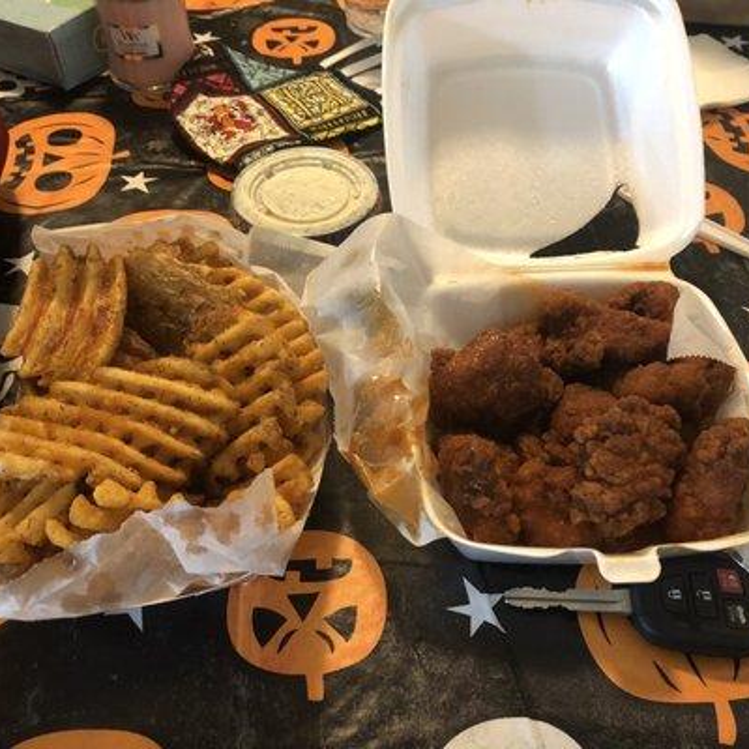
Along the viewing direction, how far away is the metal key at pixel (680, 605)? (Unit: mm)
417 mm

